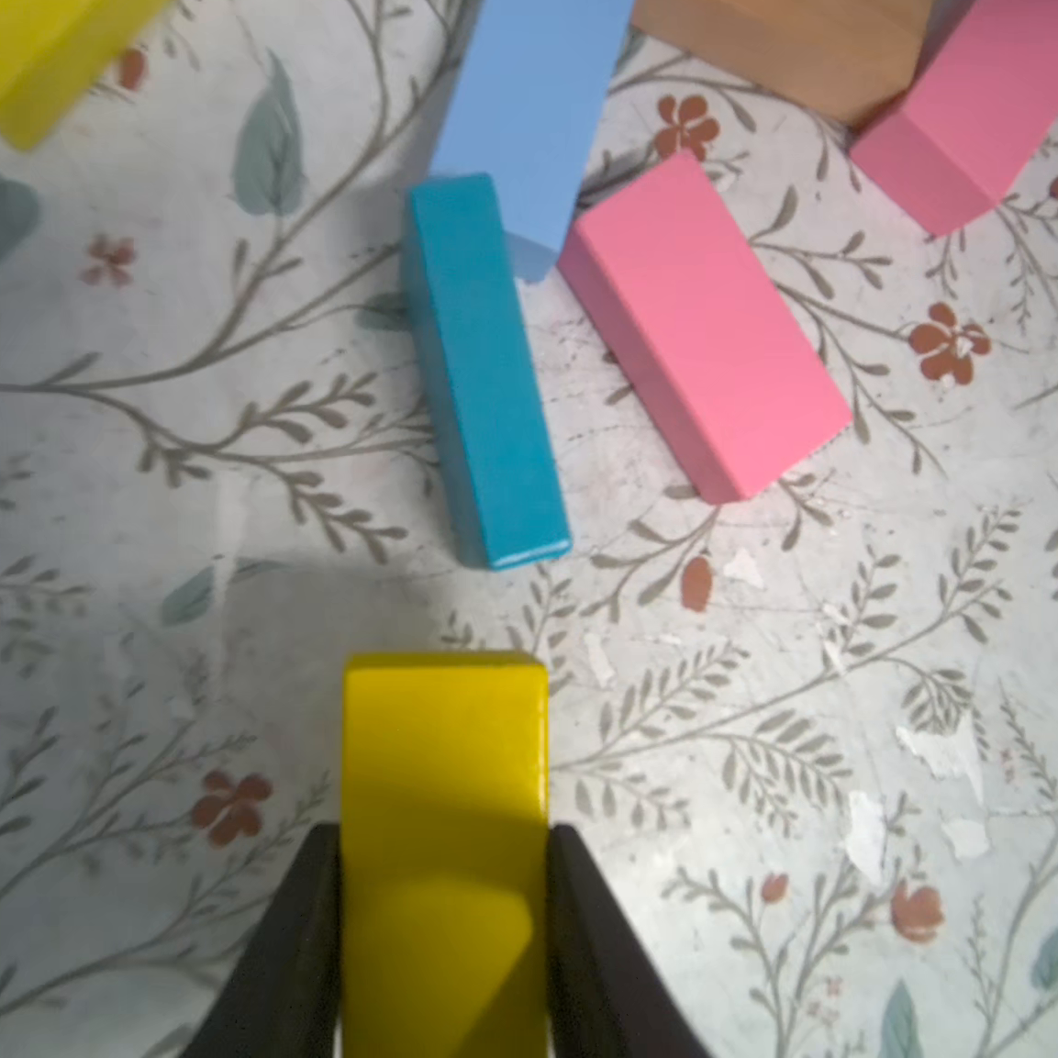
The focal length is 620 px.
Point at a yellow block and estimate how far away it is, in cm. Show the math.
Pixel: (444, 719)
Edges: (342, 855), (544, 855)
Size in pixels = 544 - 342 = 202 px
Physical size ~ 2.7 cm
Depth = focal length * physical size / size in pixels = 620 * 2.7 / 202 = 8.3 cm
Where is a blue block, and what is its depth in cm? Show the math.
Pixel: (548, 35)
Edges: (457, 82), (598, 124)
Size in pixels = sqrt((598 - 457)**2 + (124 - 82)**2) = 147 px
Physical size ~ 2.8 cm
Depth = focal length * physical size / size in pixels = 620 * 2.8 / 147 = 11.8 cm
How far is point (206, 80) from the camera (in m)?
0.127
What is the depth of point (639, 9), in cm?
13.4
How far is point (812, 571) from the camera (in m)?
0.134
